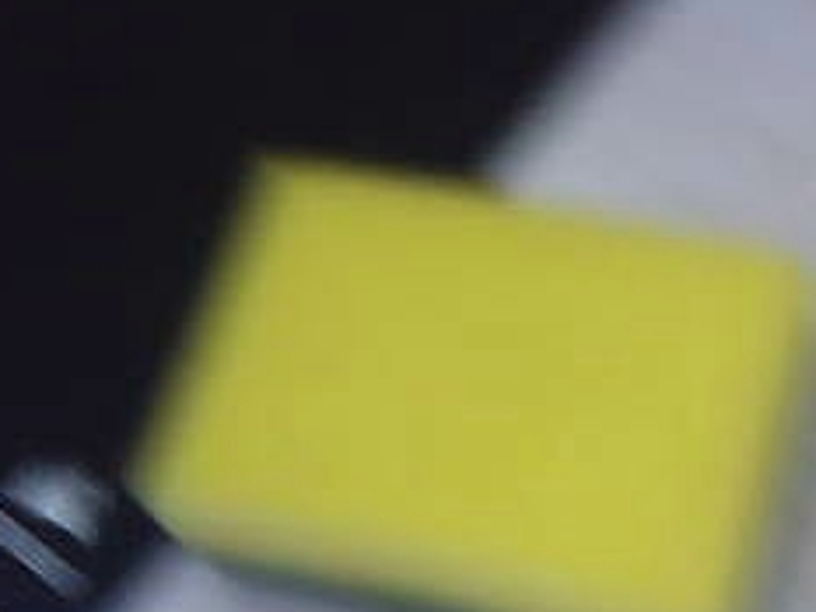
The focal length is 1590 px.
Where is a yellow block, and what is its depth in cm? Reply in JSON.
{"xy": [495, 414], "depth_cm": 25.7}
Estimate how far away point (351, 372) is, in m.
0.266
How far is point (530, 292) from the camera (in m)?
0.266
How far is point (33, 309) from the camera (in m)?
0.326
